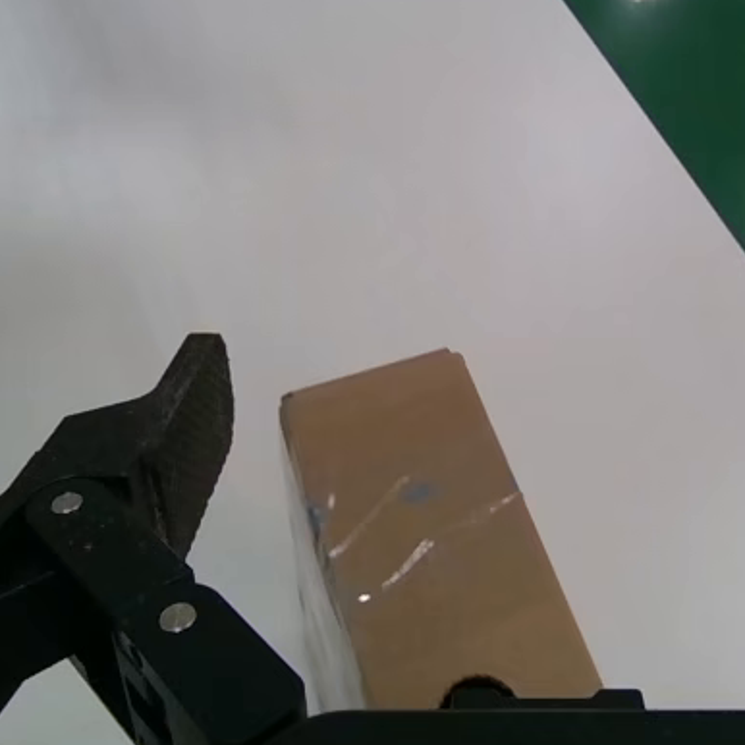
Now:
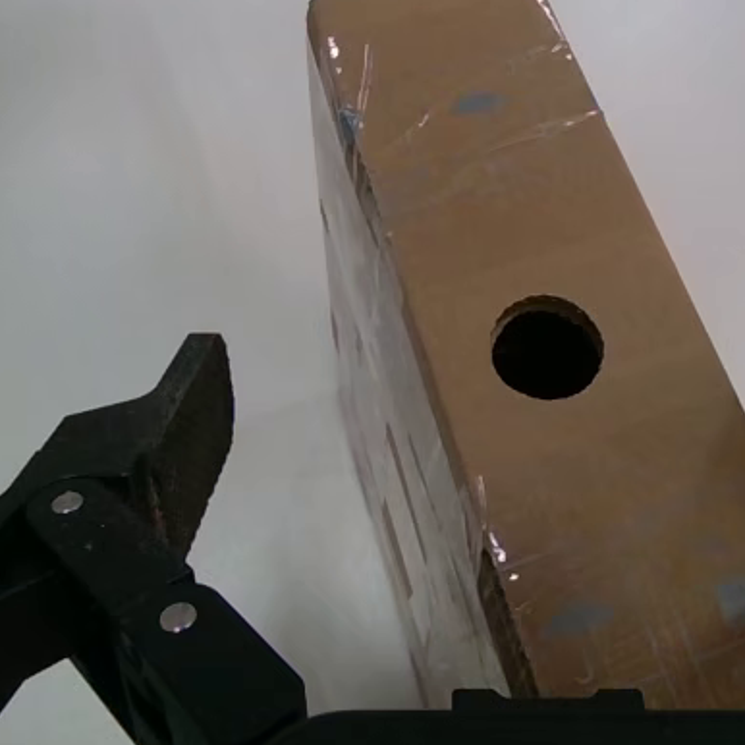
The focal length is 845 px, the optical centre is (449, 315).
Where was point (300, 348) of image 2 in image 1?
[270, 582]
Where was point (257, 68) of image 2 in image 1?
[229, 308]
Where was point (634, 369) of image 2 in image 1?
hidden
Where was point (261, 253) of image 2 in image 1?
[234, 489]
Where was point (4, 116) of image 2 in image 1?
out of view
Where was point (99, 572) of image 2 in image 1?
on the gripper
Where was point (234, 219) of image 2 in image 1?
hidden
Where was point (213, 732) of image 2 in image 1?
on the gripper
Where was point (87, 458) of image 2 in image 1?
on the gripper
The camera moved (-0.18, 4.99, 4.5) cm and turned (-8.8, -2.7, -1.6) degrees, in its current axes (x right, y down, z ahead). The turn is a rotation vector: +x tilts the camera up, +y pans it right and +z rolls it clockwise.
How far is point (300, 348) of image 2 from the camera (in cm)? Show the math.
Same point in image 1: (270, 582)
Lens distortion: small
Without the rotation = (270, 582) rotated by (8.8, 2.7, 1.6) degrees = (311, 439)
Disparity in y = 439 - 348 = 91 px
Pixels from centre = 439 - 315 = 124 px
Depth = (focal length * move down - pixels from centre * move ahead) / disparity = (845 * 4.99 - 124 * 4.5) / 91 = (4216.55 - 558) / 91 = 3658.55 / 91 = 40.2 cm
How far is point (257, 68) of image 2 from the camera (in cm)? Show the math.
Same point in image 1: (229, 308)
Lens distortion: small
Without the rotation = (229, 308) rotated by (8.8, 2.7, 1.6) degrees = (271, 172)
Disparity in y = 172 - 68 = 104 px
Pixels from centre = 172 - 315 = -143 px
Depth = (focal length * move down - pixels from centre * move ahead) / disparity = (845 * 4.99 - (-143) * 4.5) / 104 = (4216.55 - (-643.5)) / 104 = 4860.05 / 104 = 46.7 cm
